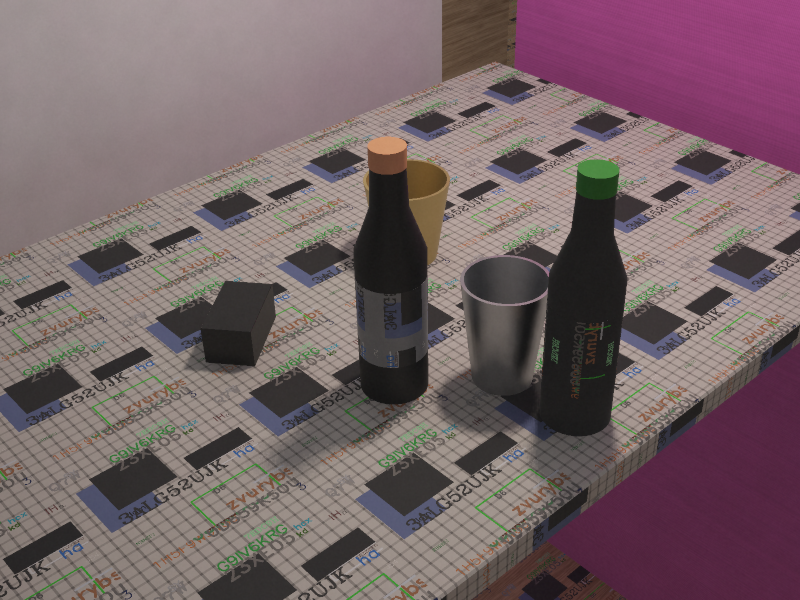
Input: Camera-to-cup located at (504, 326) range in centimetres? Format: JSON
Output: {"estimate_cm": 85.9}
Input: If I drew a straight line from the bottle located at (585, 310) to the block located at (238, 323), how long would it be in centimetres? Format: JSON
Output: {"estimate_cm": 32.0}
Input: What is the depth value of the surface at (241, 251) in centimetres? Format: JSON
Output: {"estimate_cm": 111.5}
